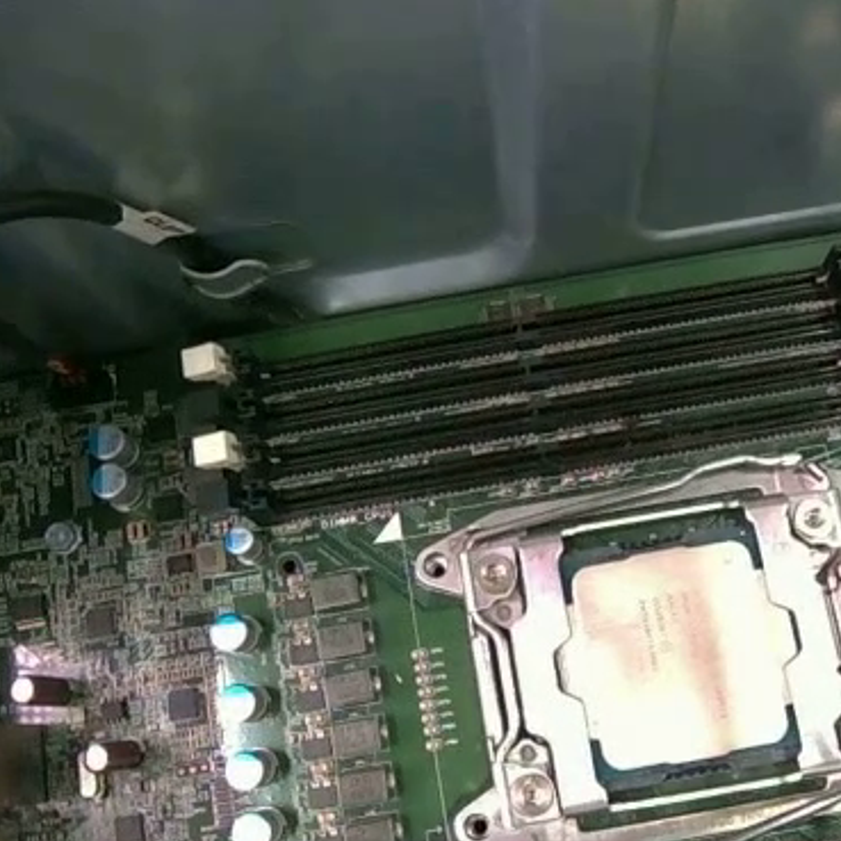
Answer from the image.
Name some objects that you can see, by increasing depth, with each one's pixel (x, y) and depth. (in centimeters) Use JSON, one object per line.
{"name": "cylindrical capacitor", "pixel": [99, 757], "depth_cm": 18.2}
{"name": "cylindrical capacitor", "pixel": [245, 771], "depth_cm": 18.4}
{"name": "cylindrical capacitor", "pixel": [28, 689], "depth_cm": 18.5}
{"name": "cylindrical capacitor", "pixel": [238, 703], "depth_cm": 18.7}
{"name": "cylindrical capacitor", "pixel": [229, 632], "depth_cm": 19.0}
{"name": "cylindrical capacitor", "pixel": [242, 543], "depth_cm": 19.4}
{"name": "cylindrical capacitor", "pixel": [121, 488], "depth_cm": 19.7}
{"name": "cylindrical capacitor", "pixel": [108, 443], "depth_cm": 19.9}
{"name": "cylindrical capacitor", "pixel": [62, 539], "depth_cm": 20.1}
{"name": "black memory slot", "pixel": [456, 345], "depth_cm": 20.6}

